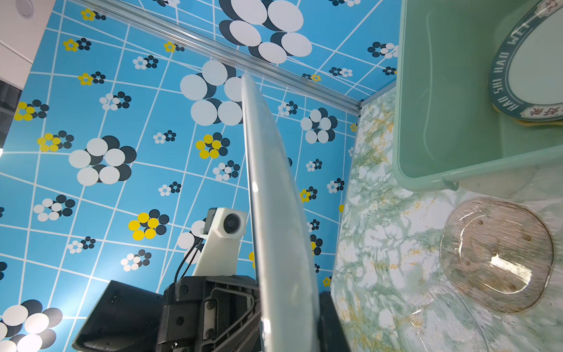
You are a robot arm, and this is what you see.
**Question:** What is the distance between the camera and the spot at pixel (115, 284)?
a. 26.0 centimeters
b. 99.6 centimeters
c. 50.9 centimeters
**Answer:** a

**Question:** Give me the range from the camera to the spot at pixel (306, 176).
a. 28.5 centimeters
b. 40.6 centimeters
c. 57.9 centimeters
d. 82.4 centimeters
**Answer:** d

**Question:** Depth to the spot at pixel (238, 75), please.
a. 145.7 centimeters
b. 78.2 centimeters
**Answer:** b

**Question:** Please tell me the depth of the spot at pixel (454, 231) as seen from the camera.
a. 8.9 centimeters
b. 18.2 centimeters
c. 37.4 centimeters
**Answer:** c

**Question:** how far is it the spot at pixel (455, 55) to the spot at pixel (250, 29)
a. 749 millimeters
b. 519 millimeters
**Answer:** b

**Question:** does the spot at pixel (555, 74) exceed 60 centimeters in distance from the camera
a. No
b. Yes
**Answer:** a

